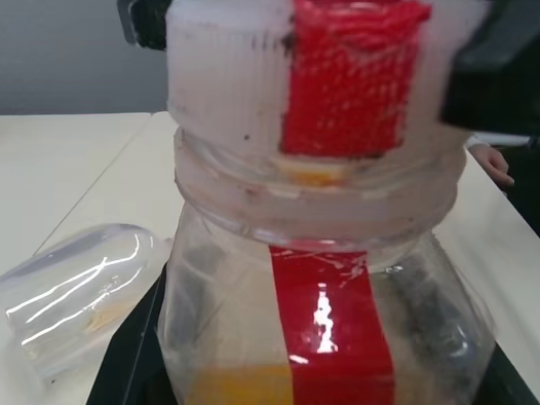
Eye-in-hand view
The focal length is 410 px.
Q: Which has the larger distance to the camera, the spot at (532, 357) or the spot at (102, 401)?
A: the spot at (532, 357)
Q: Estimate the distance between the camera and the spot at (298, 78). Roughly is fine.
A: 0.06 meters
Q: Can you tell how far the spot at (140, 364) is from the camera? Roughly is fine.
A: 0.06 meters
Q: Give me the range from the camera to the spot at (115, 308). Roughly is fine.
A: 0.22 meters
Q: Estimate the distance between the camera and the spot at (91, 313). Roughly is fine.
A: 0.21 meters
